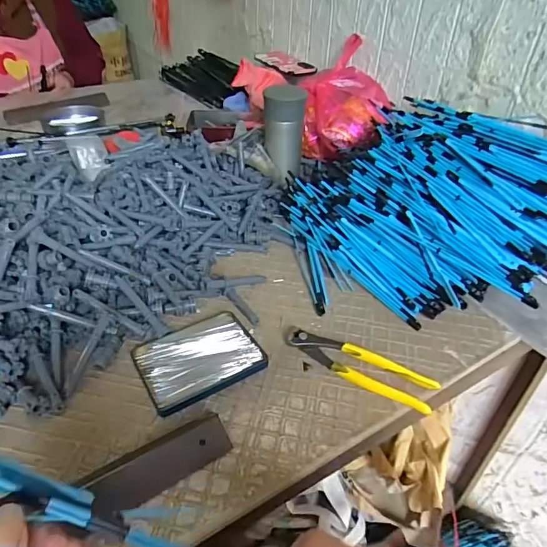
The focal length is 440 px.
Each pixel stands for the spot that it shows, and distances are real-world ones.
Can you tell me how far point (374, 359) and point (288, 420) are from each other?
0.121m

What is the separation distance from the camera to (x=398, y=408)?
44.9 centimetres

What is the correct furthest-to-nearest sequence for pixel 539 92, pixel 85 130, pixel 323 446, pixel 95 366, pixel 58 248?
pixel 85 130 → pixel 539 92 → pixel 58 248 → pixel 95 366 → pixel 323 446

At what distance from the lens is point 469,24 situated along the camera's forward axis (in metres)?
0.658

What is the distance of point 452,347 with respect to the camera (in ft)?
1.697

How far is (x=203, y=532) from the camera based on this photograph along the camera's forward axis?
1.157 ft

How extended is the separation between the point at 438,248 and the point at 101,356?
0.416 m

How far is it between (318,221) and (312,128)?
0.286m

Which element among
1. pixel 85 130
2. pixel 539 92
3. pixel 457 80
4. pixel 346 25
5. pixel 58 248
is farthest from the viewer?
pixel 85 130

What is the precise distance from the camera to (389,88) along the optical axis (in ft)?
2.711

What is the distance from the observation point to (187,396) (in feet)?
1.482

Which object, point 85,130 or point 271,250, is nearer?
point 271,250

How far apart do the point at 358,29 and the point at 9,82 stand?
40.19 inches

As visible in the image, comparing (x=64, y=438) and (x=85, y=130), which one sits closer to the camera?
(x=64, y=438)

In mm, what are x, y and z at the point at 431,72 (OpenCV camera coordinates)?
(266, -340, 741)

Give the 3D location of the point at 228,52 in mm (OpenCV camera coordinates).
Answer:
(-134, -654, 1302)

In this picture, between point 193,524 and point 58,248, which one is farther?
point 58,248

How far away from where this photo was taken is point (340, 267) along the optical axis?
60.6 cm

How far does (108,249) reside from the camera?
574 mm

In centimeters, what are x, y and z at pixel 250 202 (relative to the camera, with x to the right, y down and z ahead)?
(-3.7, -11.7, 72.1)

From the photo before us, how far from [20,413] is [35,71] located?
1.164 meters

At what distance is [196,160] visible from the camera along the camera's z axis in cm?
72.5

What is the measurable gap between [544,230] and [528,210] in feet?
0.098
